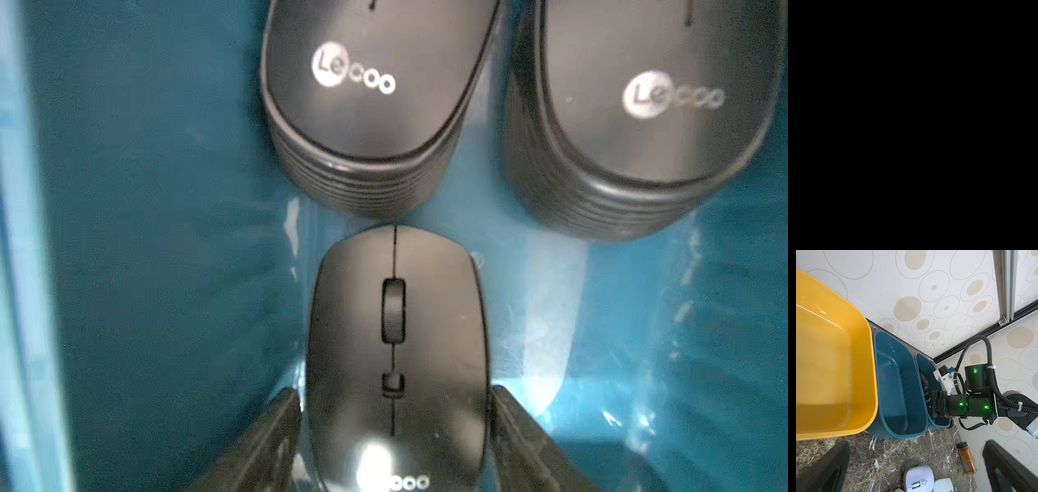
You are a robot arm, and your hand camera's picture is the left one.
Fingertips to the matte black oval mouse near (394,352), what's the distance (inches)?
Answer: roughly 1.1 in
